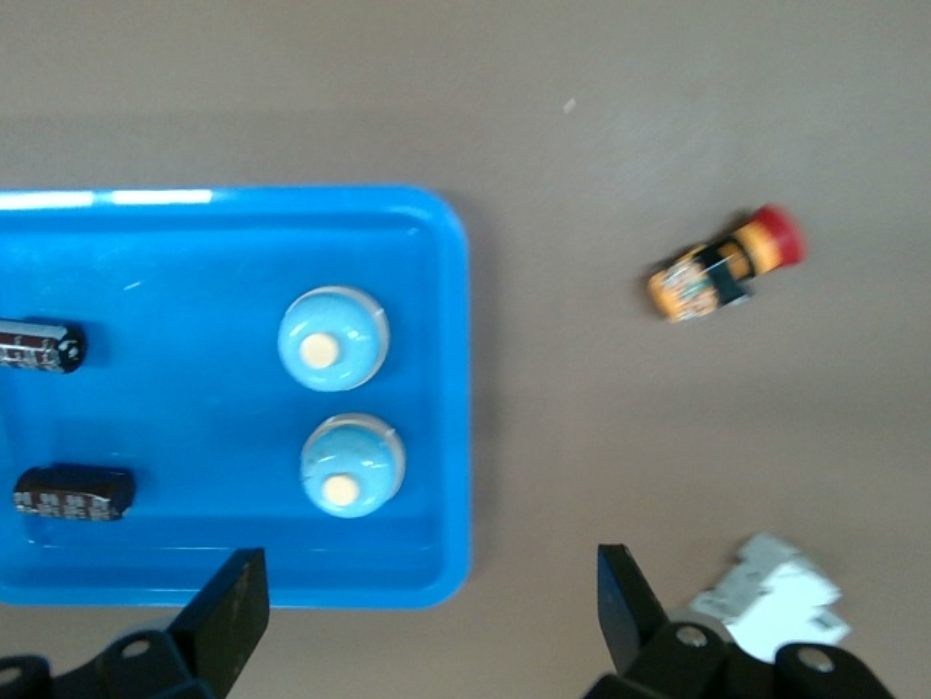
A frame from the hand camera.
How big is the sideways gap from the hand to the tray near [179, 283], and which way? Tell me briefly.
Best guess: 165mm to the left.
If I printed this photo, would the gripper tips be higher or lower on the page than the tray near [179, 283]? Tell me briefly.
The gripper tips are lower in the photo.
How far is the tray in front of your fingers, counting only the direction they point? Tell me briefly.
193mm or so.
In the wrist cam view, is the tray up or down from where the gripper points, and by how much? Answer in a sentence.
Jog 80mm up.
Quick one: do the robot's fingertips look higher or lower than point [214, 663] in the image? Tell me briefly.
The robot's fingertips are higher in the image.
